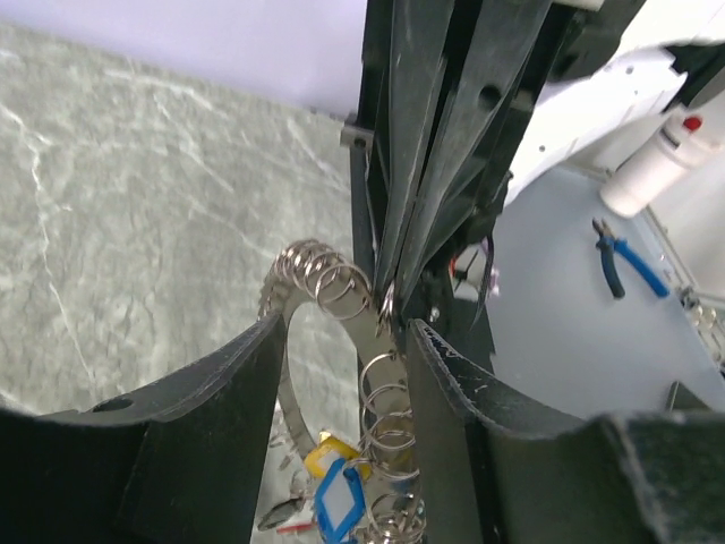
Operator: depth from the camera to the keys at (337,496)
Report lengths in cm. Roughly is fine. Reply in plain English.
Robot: Along the camera's viewing axis, the keys at (337,496) is 16 cm out.
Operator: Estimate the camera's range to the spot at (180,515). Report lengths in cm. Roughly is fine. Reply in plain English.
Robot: Looking through the camera, the spot at (180,515) is about 7 cm away.
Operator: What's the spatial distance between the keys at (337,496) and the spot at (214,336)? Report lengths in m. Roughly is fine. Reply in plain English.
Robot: The straight-line distance between the keys at (337,496) and the spot at (214,336) is 0.25 m.
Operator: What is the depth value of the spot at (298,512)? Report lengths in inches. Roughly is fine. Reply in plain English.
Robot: The z-distance from the camera to the spot at (298,512) is 13 in.
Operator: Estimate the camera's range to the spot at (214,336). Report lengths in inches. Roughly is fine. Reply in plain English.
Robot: The range from the camera to the spot at (214,336) is 15 in.
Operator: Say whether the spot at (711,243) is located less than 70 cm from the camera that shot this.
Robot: no
